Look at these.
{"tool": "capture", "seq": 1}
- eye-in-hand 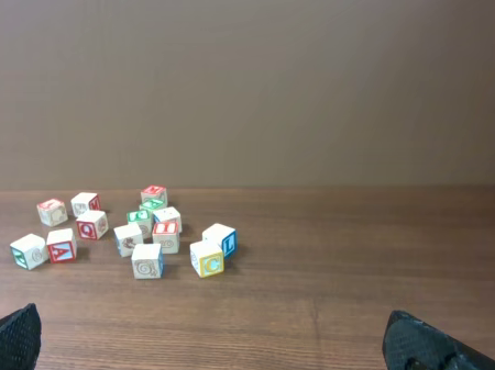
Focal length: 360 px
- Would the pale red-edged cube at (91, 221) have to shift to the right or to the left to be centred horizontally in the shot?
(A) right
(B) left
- (A)
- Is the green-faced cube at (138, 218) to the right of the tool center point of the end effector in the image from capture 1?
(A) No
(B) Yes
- (A)
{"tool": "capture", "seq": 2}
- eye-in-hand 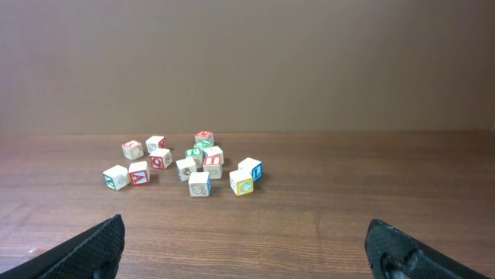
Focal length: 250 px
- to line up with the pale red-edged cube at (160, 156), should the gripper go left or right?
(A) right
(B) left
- (B)
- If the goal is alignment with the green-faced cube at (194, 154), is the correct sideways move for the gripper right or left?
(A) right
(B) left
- (B)
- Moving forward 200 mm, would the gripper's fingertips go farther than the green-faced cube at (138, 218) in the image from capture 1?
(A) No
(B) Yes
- (A)
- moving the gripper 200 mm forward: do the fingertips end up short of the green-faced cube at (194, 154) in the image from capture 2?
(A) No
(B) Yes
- (B)
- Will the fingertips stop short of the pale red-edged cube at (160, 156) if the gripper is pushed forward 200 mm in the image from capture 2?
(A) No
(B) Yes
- (B)
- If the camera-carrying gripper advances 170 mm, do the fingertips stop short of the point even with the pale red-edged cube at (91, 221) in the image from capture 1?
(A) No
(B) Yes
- (B)
